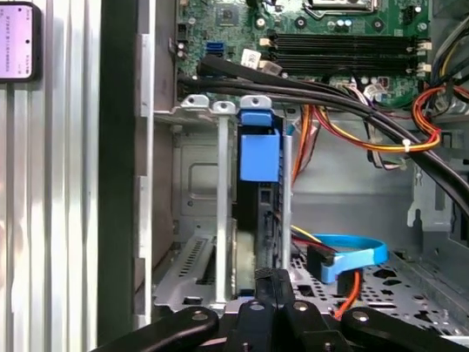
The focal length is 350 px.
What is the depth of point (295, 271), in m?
0.283
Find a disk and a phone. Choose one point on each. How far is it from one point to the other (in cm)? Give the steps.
Disk: at (256, 226), depth ~ 19.8 cm
Phone: at (3, 40), depth ~ 34.0 cm
Gap across the image ~ 29.3 cm
Depth gap = 34.0 - 19.8 = 14.2 cm
Total distance = sqrt(gap across the image**2 + depth gap**2) = sqrt(29.3**2 + 14.2**2) = 32.6 cm
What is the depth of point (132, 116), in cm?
17.9
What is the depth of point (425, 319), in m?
0.227
